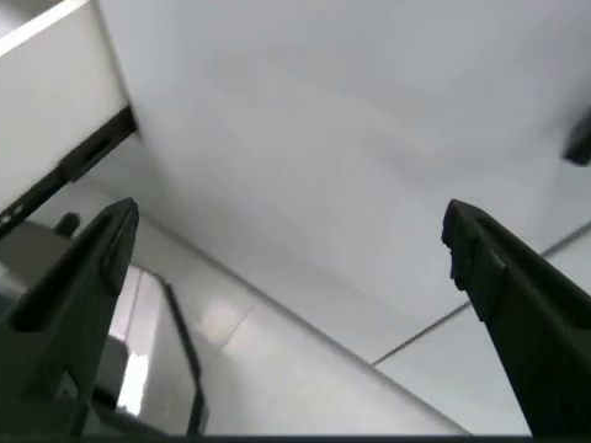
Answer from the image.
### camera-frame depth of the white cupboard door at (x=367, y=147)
0.275 meters.

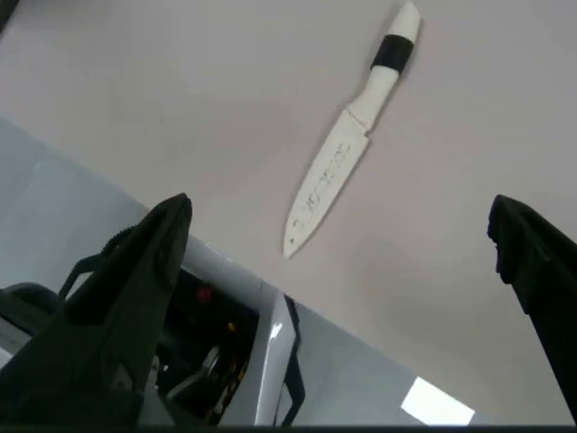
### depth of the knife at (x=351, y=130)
0.292 meters.

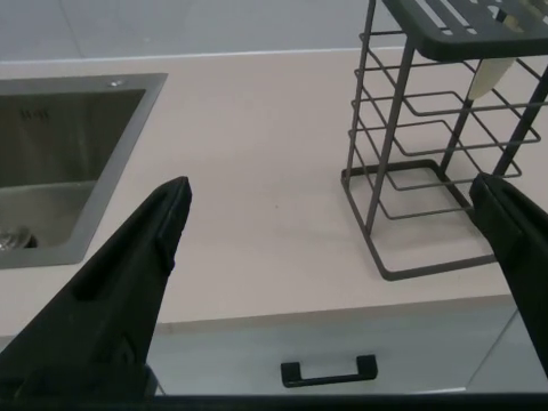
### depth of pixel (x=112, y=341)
0.077 meters.

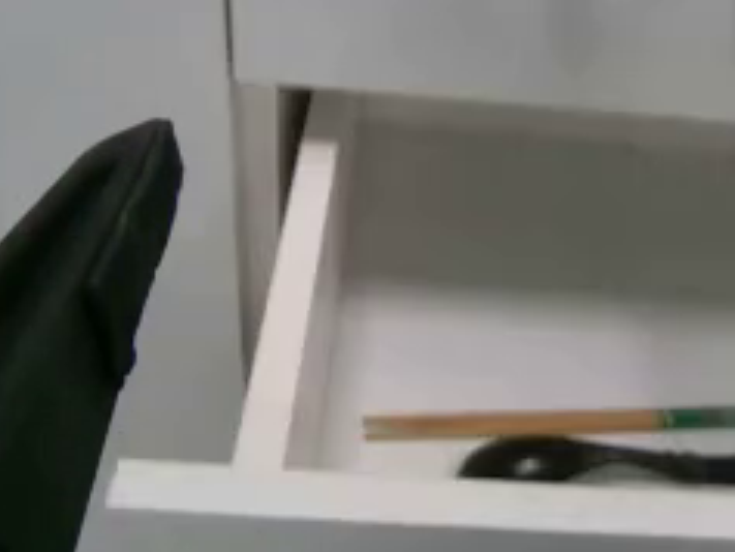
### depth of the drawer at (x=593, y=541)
0.321 meters.

